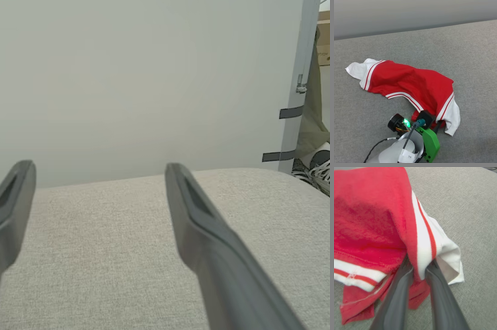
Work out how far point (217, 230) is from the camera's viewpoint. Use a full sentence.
The camera's distance to point (217, 230) comes out to 8.3cm.
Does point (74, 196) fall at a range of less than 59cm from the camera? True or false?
True.
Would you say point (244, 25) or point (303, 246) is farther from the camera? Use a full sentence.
When point (244, 25) and point (303, 246) are compared by camera distance, the farther is point (244, 25).
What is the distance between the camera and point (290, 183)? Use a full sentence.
Point (290, 183) appears at a camera distance of 51.1cm.
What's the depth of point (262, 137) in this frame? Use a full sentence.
From the lens, point (262, 137) is about 71.2cm away.
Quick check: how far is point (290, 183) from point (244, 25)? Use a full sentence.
The estimated distance from point (244, 25) to point (290, 183) is 28.7cm.
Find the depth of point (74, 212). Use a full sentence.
From the viewpoint of this photo, point (74, 212) is 40.2cm away.
